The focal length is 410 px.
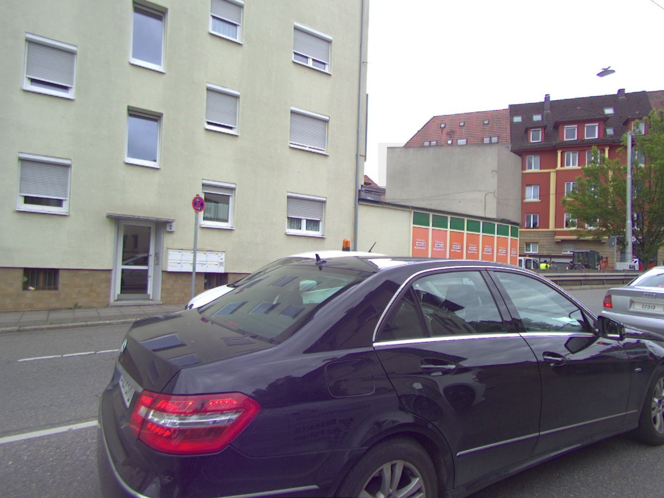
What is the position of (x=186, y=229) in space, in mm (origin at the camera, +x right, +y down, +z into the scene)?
(-4376, -568, 12172)

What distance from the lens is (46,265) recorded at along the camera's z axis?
10316 millimetres

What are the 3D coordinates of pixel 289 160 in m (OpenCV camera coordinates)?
(-1.47, -2.95, 14.20)

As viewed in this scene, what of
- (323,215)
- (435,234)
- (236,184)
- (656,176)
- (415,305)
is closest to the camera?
(415,305)

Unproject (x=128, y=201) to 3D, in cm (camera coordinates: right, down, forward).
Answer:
(-568, -127, 1125)

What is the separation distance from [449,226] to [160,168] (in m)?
12.6

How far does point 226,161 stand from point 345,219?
4939 millimetres

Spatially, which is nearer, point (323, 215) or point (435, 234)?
point (323, 215)

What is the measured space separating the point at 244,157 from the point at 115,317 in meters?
6.34

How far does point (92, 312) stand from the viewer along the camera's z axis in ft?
30.9

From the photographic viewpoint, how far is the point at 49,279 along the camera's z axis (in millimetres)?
10304

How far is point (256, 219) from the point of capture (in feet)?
44.0

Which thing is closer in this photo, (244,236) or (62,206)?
(62,206)

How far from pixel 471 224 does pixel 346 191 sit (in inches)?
293

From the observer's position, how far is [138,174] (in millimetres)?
11405

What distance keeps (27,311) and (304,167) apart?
29.8 ft

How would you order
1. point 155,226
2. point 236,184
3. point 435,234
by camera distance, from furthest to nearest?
1. point 435,234
2. point 236,184
3. point 155,226

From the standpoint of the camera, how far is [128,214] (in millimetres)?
10907

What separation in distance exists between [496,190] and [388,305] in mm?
50098

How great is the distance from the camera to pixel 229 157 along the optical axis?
12922 millimetres

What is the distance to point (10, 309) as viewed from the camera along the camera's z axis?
9593 mm

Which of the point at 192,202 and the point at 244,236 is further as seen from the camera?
the point at 244,236

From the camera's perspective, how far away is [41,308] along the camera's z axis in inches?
392
